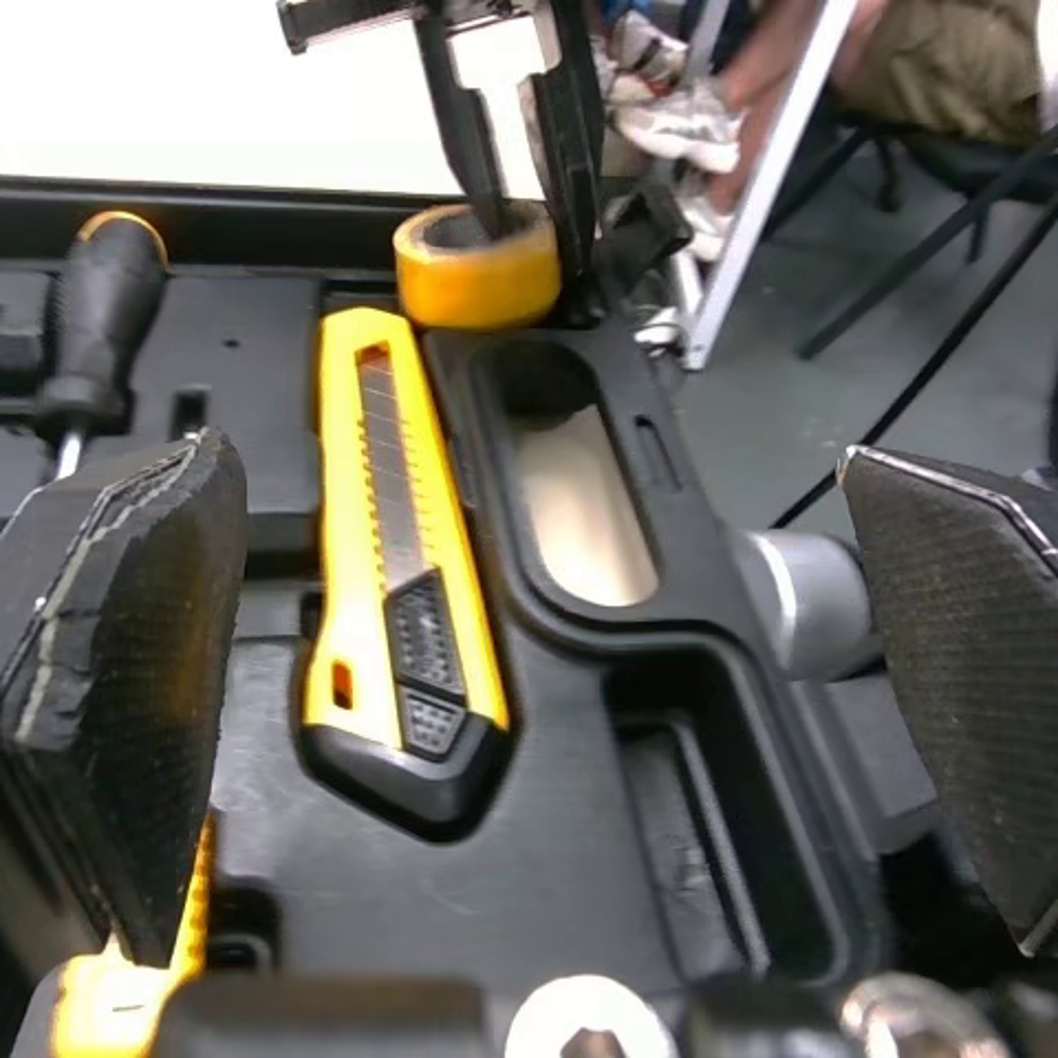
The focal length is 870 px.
- Does the tape roll measure less than 2 cm from side to side?
- no
- Give me the depth of the screwdriver at 113,270.
- 22.3 cm
- What distance separates the yellow voltage tester at 402,695 from the camera?
- 15.9 cm
- Looking at this photo, what's the depth of the tape roll?
- 22.3 cm
